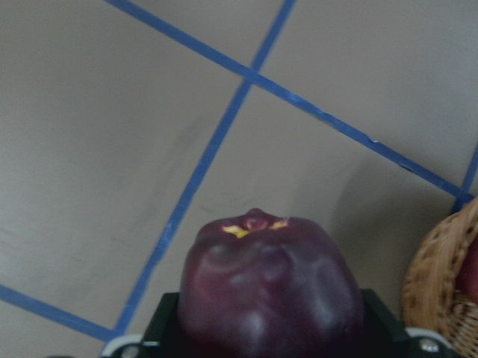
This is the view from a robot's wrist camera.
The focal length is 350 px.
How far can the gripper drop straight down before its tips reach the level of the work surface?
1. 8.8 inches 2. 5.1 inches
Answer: 2. 5.1 inches
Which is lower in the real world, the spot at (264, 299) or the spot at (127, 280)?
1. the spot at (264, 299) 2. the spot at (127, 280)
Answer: 2. the spot at (127, 280)
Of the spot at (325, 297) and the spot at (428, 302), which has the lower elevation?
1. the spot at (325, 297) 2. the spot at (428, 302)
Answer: 2. the spot at (428, 302)
